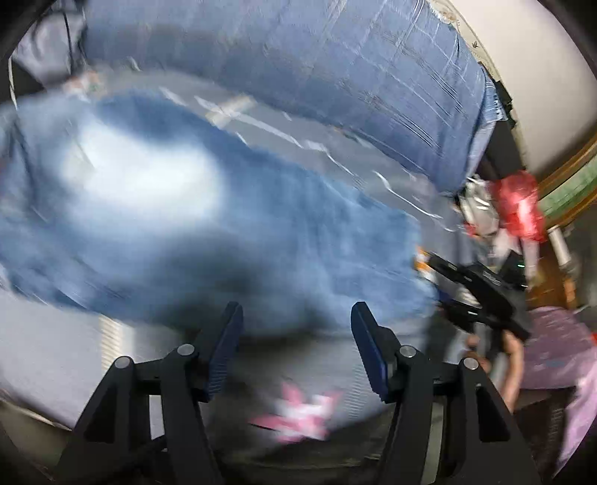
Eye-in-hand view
Prompt: How far would I have to move to get from the grey patterned bedsheet at <112, 343> to the spot at <441, 299> in a straight line? Answer in a sentence.
Response: The spot at <441, 299> lies at a distance from the grey patterned bedsheet at <112, 343> of about 38.0 centimeters.

Prompt: Which sits closer to the camera, the grey patterned bedsheet at <112, 343> or the light blue denim pants at <194, 231>, in this frame? Answer in a sentence.
Response: Comparing how far the grey patterned bedsheet at <112, 343> and the light blue denim pants at <194, 231> are from the camera, the nearer is the grey patterned bedsheet.

Prompt: Depth estimate for the spot at <249, 325>, please. Answer in a sentence.
Response: The distance between the lens and the spot at <249, 325> is 17.0 centimeters.

Prompt: distance from camera to the spot at <441, 299>? Answer in a sentence.
Response: As far as I can tell, the spot at <441, 299> is 28.1 centimeters from the camera.

Prompt: The spot at <259, 104>: more than 14 centimeters from the lens or not?
Response: Yes

